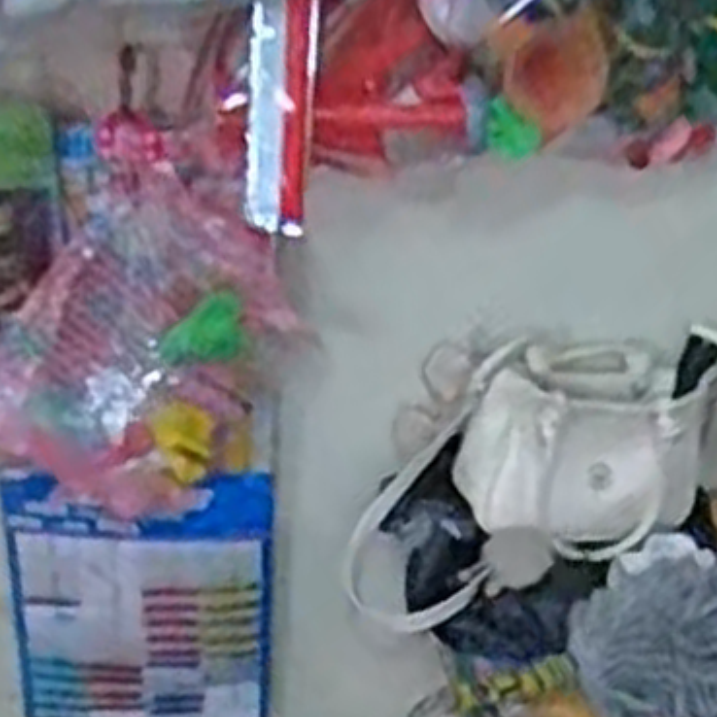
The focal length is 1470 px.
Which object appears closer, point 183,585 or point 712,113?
point 712,113

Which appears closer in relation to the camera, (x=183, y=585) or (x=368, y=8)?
(x=368, y=8)

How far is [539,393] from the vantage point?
4.241 feet

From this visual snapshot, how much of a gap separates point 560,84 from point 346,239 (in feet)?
0.801

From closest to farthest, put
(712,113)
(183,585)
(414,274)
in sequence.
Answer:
(712,113) < (414,274) < (183,585)

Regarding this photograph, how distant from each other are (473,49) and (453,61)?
0.113 ft

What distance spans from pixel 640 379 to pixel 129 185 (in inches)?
19.82

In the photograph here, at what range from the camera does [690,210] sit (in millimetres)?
1282

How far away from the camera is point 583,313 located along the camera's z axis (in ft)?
4.378

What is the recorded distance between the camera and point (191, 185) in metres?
1.179

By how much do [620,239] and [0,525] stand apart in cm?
63.2

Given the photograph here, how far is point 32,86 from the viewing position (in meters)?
1.141

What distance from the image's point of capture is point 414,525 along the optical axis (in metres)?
1.333

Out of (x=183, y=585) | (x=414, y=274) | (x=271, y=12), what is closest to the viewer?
(x=271, y=12)

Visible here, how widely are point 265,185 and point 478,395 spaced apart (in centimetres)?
36.4

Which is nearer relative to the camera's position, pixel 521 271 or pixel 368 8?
pixel 368 8

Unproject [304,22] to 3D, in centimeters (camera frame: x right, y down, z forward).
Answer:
(-3.4, -21.4, 97.6)

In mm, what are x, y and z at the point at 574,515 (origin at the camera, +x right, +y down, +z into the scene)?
(197, 144, 1329)

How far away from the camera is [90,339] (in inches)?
47.82

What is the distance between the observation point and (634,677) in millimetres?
1165

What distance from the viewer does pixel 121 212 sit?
1.184 metres

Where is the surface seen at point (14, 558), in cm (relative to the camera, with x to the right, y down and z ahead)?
(-33.0, 19.3, 142.8)

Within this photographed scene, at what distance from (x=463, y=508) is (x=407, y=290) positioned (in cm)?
20.0
